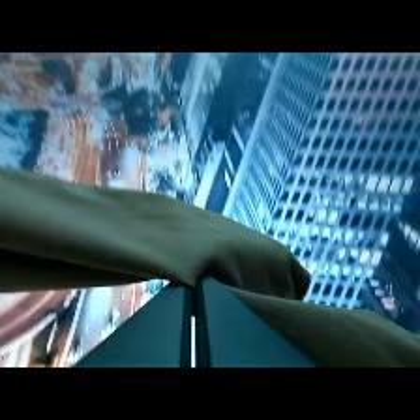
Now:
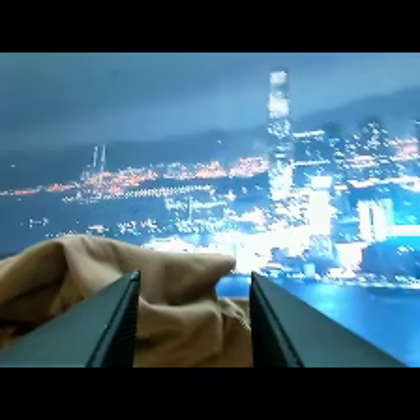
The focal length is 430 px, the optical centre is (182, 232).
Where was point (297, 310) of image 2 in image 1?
on the gripper
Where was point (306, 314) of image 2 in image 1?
on the gripper
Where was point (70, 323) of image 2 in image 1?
on the gripper
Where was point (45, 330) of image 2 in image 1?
on the gripper
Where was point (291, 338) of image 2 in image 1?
on the gripper
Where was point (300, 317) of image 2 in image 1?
on the gripper
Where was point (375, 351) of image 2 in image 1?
on the gripper
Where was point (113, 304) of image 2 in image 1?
on the gripper
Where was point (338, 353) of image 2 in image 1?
on the gripper
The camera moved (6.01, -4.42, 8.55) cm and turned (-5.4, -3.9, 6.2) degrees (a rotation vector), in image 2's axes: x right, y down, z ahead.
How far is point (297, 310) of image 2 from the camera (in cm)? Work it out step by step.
Match in image 1: it moves with the camera, so can't triangulate
Estimated depth ≈ 13.0 cm
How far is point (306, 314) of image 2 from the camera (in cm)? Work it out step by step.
Match in image 1: it moves with the camera, so can't triangulate
Estimated depth ≈ 12.7 cm
